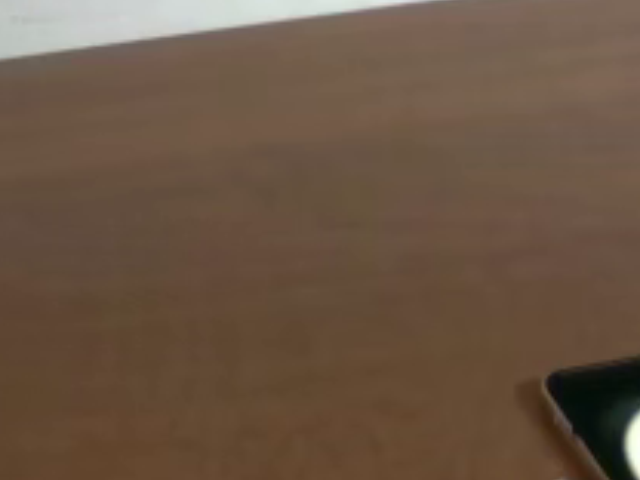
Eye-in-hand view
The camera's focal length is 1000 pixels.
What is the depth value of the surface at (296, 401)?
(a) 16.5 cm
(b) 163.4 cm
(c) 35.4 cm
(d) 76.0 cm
(c) 35.4 cm
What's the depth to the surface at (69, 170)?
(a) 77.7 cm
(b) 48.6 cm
(b) 48.6 cm
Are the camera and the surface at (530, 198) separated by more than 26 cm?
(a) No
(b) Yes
(b) Yes
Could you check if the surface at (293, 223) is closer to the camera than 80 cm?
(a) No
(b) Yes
(b) Yes
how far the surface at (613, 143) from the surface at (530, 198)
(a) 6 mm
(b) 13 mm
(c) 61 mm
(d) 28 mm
(c) 61 mm
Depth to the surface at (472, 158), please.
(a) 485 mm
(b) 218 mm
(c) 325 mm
(a) 485 mm
